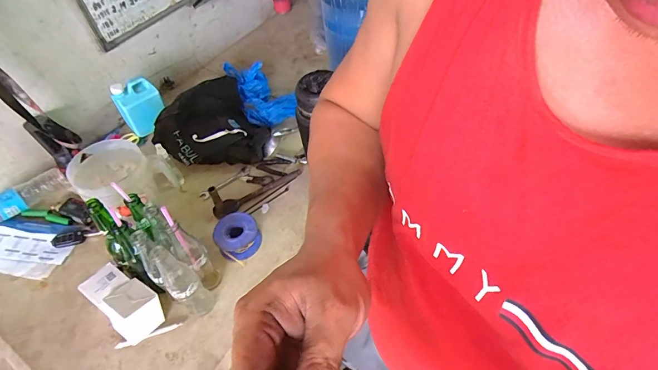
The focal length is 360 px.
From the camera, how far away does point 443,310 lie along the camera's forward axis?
306 mm

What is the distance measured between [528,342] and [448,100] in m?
0.168

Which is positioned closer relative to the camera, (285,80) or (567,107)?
(567,107)

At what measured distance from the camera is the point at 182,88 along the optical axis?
1318mm

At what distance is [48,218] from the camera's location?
0.914 meters

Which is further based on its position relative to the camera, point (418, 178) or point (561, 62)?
point (418, 178)

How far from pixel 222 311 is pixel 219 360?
95 millimetres

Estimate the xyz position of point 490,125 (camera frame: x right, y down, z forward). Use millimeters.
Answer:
(96, -35, 216)

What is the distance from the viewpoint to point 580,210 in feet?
0.626

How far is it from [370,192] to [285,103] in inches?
32.98

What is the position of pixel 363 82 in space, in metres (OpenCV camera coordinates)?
(0.035, -0.103, 0.361)

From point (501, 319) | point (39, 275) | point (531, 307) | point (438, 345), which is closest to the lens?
point (531, 307)

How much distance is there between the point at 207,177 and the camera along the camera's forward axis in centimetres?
99.6

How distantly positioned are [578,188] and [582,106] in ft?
0.139

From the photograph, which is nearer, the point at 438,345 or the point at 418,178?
the point at 418,178

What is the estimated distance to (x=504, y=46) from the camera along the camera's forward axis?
0.202 m

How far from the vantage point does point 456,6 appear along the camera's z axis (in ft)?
0.727

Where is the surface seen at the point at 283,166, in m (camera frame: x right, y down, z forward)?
(-0.128, -0.050, 1.004)

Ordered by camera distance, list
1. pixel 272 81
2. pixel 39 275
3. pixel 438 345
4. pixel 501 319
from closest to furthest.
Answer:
pixel 501 319 → pixel 438 345 → pixel 39 275 → pixel 272 81

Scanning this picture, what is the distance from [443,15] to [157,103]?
1.032m

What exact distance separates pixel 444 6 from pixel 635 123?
0.404 ft

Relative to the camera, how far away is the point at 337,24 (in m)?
0.986

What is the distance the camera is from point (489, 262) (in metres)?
0.249
